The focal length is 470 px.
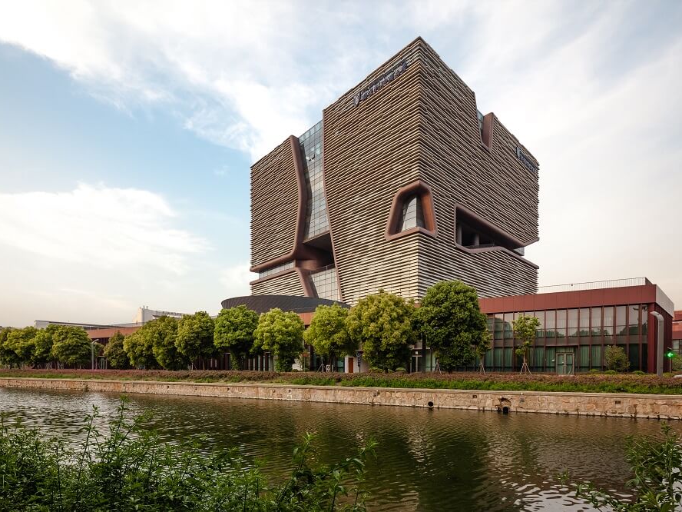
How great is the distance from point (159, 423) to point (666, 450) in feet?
104

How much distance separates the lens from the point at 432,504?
15.4 metres

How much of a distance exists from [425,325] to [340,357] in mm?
16642

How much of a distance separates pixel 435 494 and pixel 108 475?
11.2 m

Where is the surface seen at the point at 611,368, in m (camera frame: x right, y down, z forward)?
(30.85, 12.90, 53.00)

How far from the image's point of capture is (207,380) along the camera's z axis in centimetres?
5915

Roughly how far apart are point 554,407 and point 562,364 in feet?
87.1

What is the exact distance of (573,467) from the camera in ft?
63.9

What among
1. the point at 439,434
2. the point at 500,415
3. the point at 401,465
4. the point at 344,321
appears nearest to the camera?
the point at 401,465

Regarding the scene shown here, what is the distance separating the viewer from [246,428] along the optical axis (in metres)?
30.5

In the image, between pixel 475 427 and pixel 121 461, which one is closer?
pixel 121 461

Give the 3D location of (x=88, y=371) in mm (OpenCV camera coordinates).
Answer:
(-42412, 19541, 78751)

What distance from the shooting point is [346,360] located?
7460 centimetres

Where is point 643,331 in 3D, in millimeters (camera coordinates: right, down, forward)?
(35387, 8936, 54445)

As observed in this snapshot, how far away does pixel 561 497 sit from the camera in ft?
53.1

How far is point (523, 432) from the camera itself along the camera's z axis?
2765 centimetres

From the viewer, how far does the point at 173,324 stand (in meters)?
71.6

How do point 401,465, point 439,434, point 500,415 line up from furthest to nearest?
point 500,415
point 439,434
point 401,465

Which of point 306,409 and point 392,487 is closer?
point 392,487

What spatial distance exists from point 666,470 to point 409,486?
1129 cm

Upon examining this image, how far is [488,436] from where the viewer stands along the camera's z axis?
26.6m

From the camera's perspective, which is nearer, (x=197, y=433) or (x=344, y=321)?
(x=197, y=433)

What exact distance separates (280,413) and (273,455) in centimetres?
1564
